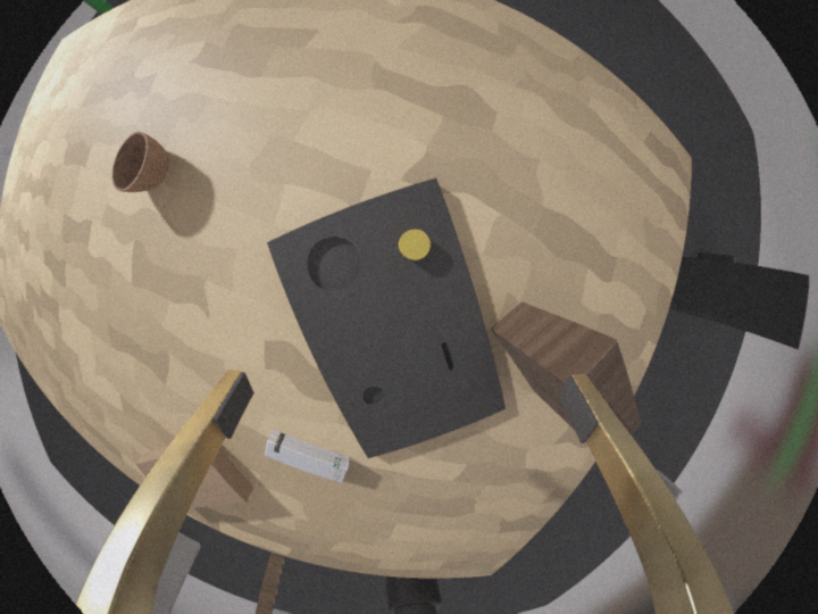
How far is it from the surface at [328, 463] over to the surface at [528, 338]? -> 16.6 cm
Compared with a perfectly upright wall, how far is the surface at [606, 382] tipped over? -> 90 deg
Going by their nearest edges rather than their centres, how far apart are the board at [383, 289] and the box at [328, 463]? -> 1.7 cm
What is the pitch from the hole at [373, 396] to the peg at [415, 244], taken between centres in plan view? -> 10.2 cm
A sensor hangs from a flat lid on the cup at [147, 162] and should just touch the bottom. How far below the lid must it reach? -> 2.7 cm
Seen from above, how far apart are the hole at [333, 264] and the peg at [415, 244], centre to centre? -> 4.9 cm
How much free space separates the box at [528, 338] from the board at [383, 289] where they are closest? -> 0.6 cm
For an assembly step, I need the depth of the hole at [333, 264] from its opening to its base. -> 0.4 cm
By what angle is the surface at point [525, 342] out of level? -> 90 deg
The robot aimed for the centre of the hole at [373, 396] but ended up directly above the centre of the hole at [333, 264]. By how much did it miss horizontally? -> 9.0 cm
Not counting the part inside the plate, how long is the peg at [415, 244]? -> 0.9 cm
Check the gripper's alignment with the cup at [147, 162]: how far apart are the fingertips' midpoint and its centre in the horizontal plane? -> 23.2 cm
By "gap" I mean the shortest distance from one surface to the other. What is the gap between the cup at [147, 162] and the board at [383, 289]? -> 11.6 cm
